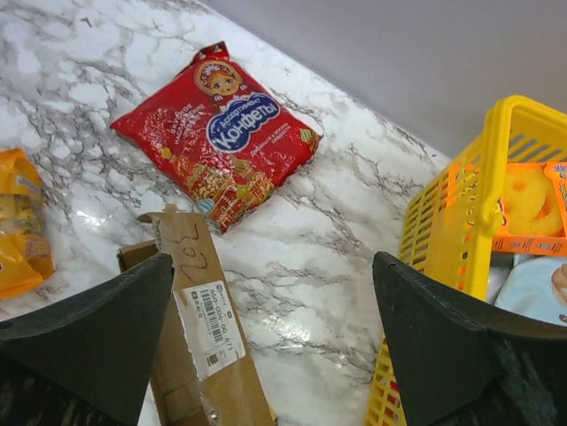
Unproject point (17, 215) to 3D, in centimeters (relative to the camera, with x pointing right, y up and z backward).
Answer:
(-31.2, 0.0, -39.9)

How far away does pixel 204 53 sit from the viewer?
531mm

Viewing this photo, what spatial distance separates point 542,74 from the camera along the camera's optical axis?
1.362 ft

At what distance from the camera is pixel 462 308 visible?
8.5 cm

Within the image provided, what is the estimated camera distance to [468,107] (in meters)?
0.511

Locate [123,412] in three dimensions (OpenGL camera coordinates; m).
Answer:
(-0.049, -0.059, -0.103)

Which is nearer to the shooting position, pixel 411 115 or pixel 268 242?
pixel 268 242

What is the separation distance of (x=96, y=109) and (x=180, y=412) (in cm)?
43.5

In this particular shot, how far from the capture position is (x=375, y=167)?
57.7 cm

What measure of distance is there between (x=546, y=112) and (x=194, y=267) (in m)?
0.384

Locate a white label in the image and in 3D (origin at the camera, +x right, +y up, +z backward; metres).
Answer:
[207, 315], at (-0.070, -0.089, -0.309)

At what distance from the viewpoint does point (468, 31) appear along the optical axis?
0.419 metres

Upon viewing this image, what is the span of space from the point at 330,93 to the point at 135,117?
12.55 inches

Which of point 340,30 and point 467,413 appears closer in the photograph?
point 467,413

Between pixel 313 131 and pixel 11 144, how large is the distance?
0.426 meters

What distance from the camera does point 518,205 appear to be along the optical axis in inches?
15.44

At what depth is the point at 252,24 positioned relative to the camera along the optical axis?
23.41 inches

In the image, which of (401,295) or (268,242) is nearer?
(401,295)
